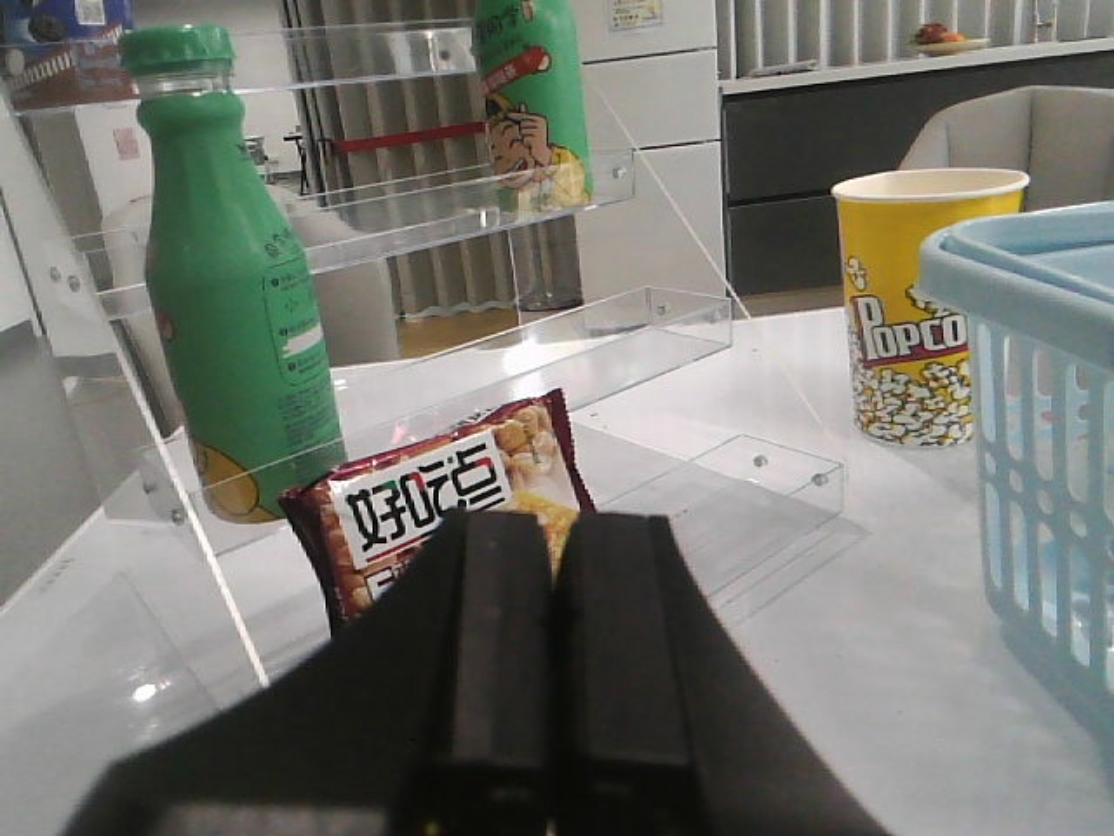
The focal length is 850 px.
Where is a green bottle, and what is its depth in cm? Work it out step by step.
Pixel: (235, 288)
Endpoints: (147, 289), (305, 250)
Apparent span = √((305 - 147)² + (289 - 250)²) = 163 px
True span ≈ 6.5 cm
Depth = focal length × true span / apparent span = 850 × 6.5 / 163 = 33.9 cm
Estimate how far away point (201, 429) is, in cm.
37.0
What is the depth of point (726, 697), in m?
0.079
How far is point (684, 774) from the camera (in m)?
0.069
